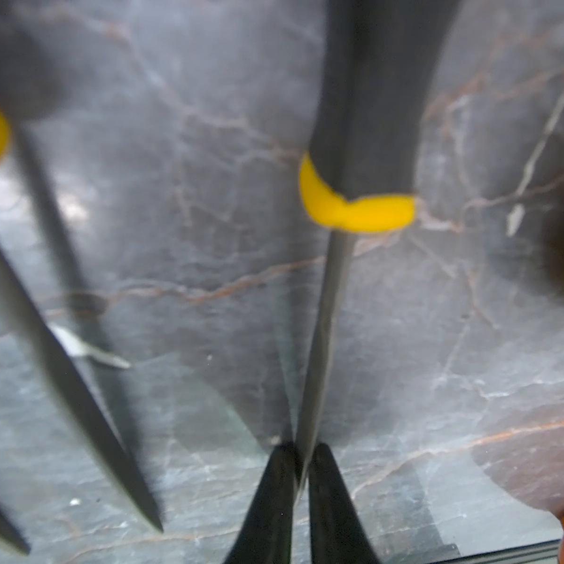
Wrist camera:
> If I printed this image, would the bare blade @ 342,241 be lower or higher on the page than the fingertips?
higher
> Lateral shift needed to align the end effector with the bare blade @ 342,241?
right 7 mm
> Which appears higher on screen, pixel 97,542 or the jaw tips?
the jaw tips
